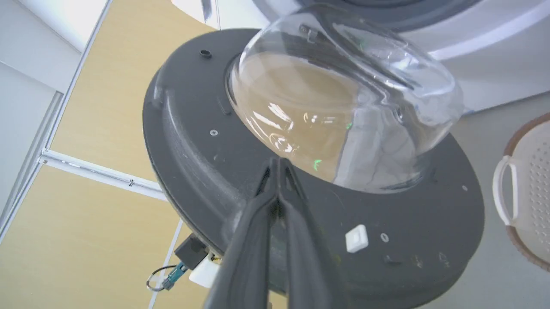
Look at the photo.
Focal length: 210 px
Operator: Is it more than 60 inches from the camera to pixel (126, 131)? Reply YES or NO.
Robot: NO
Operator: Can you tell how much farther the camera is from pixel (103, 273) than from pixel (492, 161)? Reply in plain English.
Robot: The range offset of pixel (103, 273) beyond pixel (492, 161) is 14.5 inches.
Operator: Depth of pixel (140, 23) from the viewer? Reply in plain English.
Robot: The range from the camera to pixel (140, 23) is 38.5 inches.
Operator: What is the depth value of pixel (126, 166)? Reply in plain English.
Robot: From the viewpoint of this photo, pixel (126, 166) is 36.3 inches away.
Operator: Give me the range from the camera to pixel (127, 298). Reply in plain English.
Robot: The distance from the camera to pixel (127, 298) comes out to 33.9 inches.
